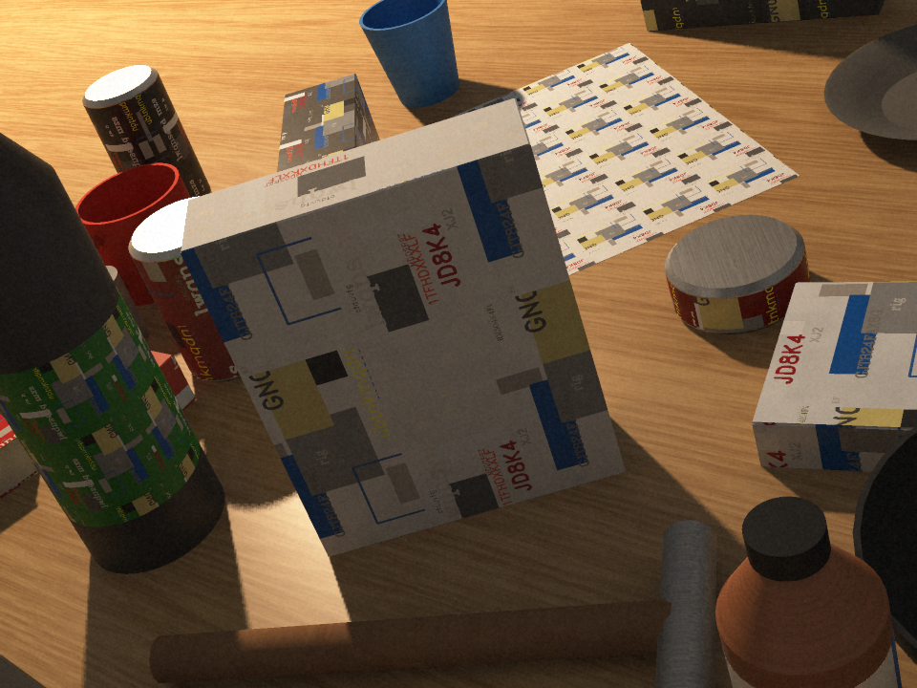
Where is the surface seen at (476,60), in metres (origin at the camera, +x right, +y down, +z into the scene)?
(0.016, -0.260, 1.238)

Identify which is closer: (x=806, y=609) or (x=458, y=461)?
(x=806, y=609)

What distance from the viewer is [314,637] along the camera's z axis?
67.8 centimetres

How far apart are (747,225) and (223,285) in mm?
350

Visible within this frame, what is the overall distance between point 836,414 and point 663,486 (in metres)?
0.100

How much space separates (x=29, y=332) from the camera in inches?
27.44

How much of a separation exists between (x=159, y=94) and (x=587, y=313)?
1.444 ft

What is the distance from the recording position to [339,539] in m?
0.753

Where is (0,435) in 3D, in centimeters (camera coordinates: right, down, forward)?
(-30.6, 6.1, 90.0)

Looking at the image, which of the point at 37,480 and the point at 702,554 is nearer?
the point at 702,554

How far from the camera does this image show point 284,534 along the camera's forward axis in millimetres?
787

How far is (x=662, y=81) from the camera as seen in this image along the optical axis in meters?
1.100

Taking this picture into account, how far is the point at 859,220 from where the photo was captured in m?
0.871

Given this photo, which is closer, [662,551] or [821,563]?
[821,563]

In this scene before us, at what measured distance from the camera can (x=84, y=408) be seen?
72.9cm

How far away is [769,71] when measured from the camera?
1063 millimetres

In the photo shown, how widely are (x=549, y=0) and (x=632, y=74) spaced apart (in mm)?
212
